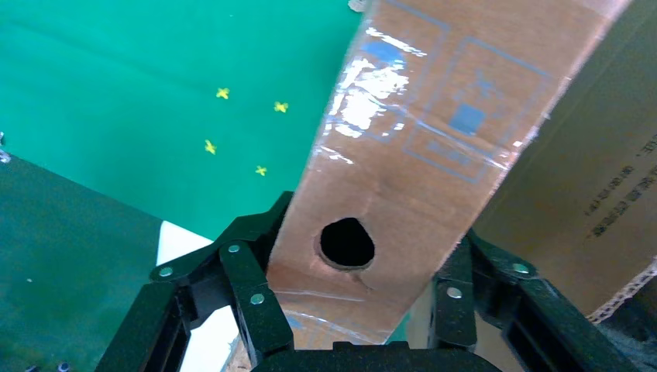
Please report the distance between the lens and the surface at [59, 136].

About 398 millimetres

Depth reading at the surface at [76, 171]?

About 421 millimetres

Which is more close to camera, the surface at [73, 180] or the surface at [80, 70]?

The surface at [80, 70]

